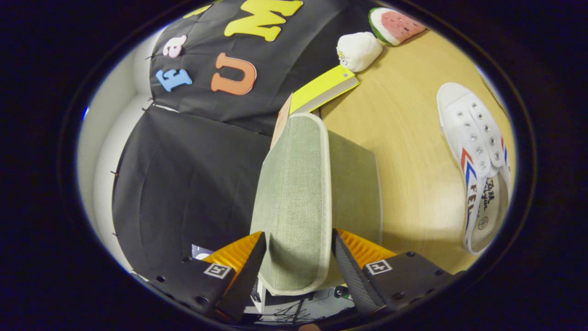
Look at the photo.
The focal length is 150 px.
Which sits in front relative to the camera, the point at (205, 225) or the box at (356, 184)? Use a full sentence.

Of the point at (205, 225) and the box at (356, 184), the shallower in depth is the box at (356, 184).

Which sits in front relative to the camera, the point at (242, 155) or the bench at (404, 138)? Use a full sentence.

Of the point at (242, 155) and the bench at (404, 138), the shallower in depth is the bench at (404, 138).

Which sits in front relative to the camera, the point at (321, 242) or the yellow book at (321, 89)? Use a full sentence.

Of the point at (321, 242) and the yellow book at (321, 89), the shallower in depth is the point at (321, 242).

Which sits in front relative to the camera, the point at (215, 234) or the point at (224, 82)? Use a full sentence.

Of the point at (215, 234) and the point at (224, 82), the shallower in depth is the point at (224, 82).

